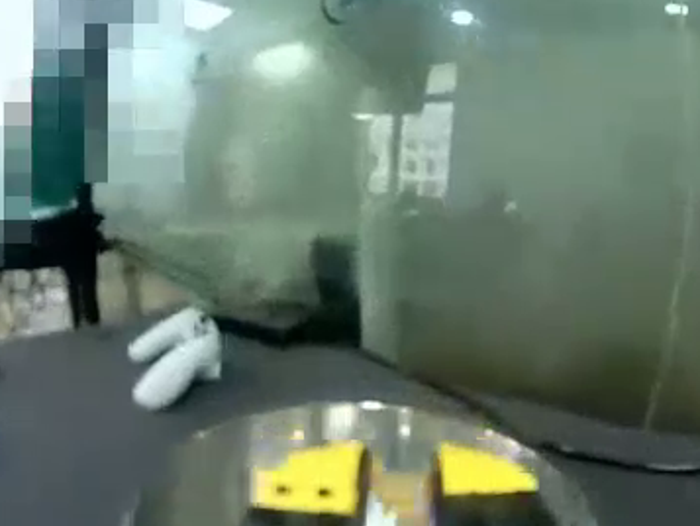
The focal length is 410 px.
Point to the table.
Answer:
(30, 509)

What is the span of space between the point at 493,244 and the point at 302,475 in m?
0.411

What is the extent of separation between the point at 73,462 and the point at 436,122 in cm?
53.3

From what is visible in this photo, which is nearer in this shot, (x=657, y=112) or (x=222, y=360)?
(x=657, y=112)

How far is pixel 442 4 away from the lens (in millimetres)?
447

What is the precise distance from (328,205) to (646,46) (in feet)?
1.615

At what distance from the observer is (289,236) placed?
0.719m

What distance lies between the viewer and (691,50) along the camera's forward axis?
0.256 meters

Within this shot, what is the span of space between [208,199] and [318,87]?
43.1cm

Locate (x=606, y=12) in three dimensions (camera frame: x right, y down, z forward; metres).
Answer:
(0.259, -0.264, 0.310)

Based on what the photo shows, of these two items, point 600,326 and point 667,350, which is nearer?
point 667,350

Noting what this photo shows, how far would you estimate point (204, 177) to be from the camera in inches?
36.49

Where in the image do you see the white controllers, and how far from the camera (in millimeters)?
(177,356), 409 millimeters

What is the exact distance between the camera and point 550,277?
411 mm

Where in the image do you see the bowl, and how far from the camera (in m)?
(199, 493), 0.163 m

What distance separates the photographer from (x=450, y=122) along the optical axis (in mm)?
470

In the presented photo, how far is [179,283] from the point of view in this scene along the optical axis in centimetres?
105.8

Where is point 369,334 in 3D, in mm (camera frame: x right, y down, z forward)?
(29, 110, 630)

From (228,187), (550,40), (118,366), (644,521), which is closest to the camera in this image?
(644,521)

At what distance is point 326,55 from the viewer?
1.965 ft
